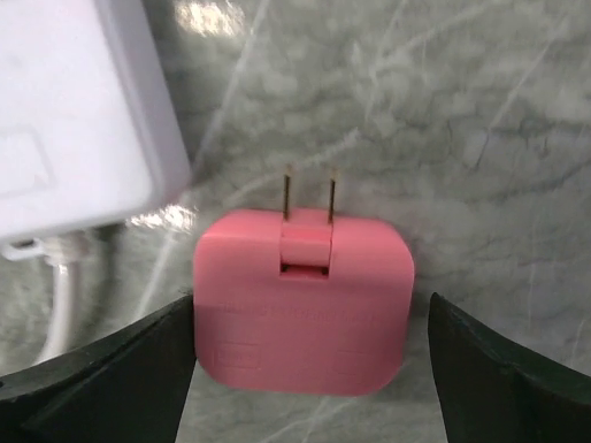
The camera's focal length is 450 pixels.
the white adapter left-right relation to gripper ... left
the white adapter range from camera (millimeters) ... 106
